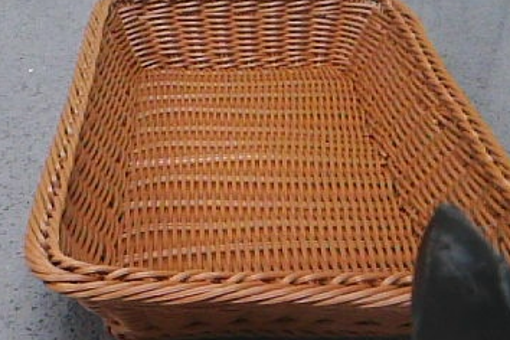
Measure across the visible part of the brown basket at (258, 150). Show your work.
True size ≈ 24.4 cm
Edges: (45, 169), (508, 156)
Size in the image = √((508 - 45)² + (169 - 156)²) = 463 px
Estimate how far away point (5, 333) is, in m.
0.356
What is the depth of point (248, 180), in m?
0.448
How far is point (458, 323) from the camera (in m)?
0.090
